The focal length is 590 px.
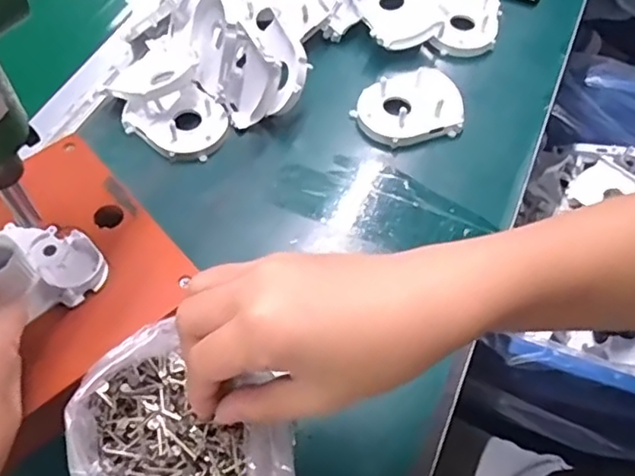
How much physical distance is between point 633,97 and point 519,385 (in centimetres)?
40.3

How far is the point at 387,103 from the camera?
491mm

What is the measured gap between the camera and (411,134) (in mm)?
476

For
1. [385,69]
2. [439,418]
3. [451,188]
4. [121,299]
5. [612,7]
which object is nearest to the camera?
[121,299]

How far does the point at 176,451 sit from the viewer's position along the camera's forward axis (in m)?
0.267

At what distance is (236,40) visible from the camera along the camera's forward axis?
457 mm

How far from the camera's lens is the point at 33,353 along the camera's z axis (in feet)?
0.980

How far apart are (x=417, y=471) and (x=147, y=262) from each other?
19.8 cm

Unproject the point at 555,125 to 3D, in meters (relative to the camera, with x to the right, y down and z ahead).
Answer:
(0.311, -0.148, 0.779)

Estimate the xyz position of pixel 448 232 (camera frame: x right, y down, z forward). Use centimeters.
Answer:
(9.5, -0.4, 43.3)

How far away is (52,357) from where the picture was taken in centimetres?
29.9

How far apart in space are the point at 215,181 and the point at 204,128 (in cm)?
4.8

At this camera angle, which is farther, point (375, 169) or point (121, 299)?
point (375, 169)

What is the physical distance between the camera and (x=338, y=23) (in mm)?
532

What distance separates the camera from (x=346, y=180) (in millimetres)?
456

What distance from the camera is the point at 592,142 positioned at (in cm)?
77.3

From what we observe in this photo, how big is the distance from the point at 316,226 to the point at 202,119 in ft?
0.438

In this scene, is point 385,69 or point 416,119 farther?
point 385,69

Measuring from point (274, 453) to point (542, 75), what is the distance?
41.8 cm

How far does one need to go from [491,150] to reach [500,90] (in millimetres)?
71

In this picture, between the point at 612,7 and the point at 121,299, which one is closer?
the point at 121,299

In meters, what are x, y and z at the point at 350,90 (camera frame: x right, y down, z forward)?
(0.028, -0.129, 0.516)

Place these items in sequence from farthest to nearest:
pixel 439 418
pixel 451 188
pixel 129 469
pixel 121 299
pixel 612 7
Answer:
1. pixel 612 7
2. pixel 451 188
3. pixel 439 418
4. pixel 121 299
5. pixel 129 469
